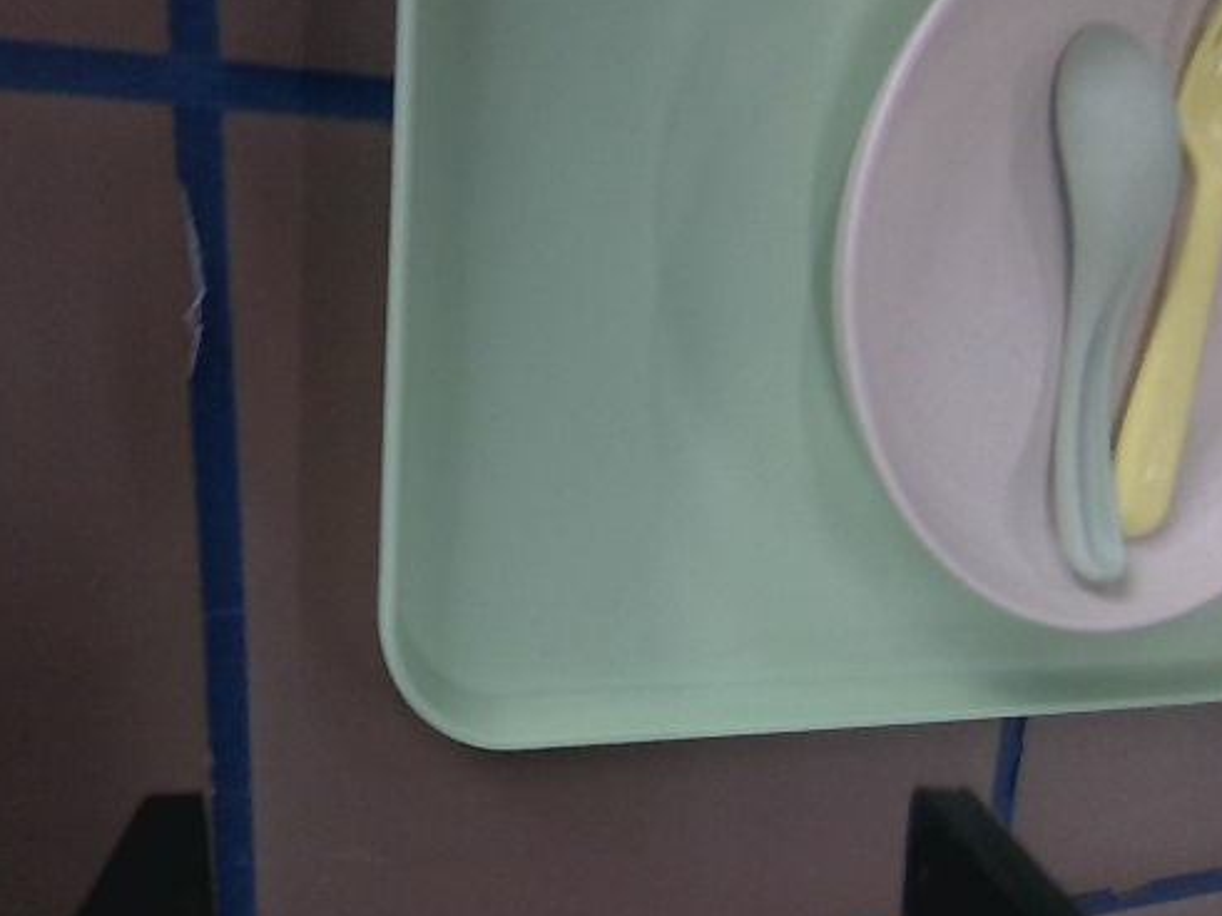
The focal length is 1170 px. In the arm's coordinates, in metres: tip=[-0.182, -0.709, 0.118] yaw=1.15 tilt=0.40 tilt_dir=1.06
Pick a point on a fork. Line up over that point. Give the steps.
Fork: at (1210, 108)
Going straight down, the gripper lands at: (332, 596)
Gap right in the image: about 0.237 m
Gap up in the image: about 0.109 m
Image right, in the arm's axes = (cos(yaw), sin(yaw)) = (cos(1.15), sin(1.15)) = (0.408, 0.913)
Image up, in the arm's axes = (-sin(yaw), cos(yaw)) = (-0.913, 0.408)
Move = gap right * image right + gap up * image up = 0.237 * (0.408, 0.913) + 0.109 * (-0.913, 0.408) = (-0.003, 0.261) m
New position = tip + move = (-0.182, -0.709) + (-0.003, 0.261) = (-0.185, -0.448) m
Distance to move = sqrt((-0.003)^2 + 0.261^2) = 0.261 m
Lined up before the move (within 0.02 m)? 0.261 >= 0.02, so no
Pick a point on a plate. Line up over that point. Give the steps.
Plate: at (951, 225)
Going straight down, the gripper lands at: (332, 596)
Gap right in the image: about 0.165 m
Gap up in the image: about 0.081 m
Image right, in the arm's axes = (cos(yaw), sin(yaw)) = (cos(1.15), sin(1.15)) = (0.408, 0.913)
Image up, in the arm's axes = (-sin(yaw), cos(yaw)) = (-0.913, 0.408)
Move = gap right * image right + gap up * image up = 0.165 * (0.408, 0.913) + 0.081 * (-0.913, 0.408) = (-0.007, 0.184) m
New position = tip + move = (-0.182, -0.709) + (-0.007, 0.184) = (-0.189, -0.525) m
Distance to move = sqrt((-0.007)^2 + 0.184^2) = 0.184 m
Lined up before the move (within 0.02 m)? 0.184 >= 0.02, so no
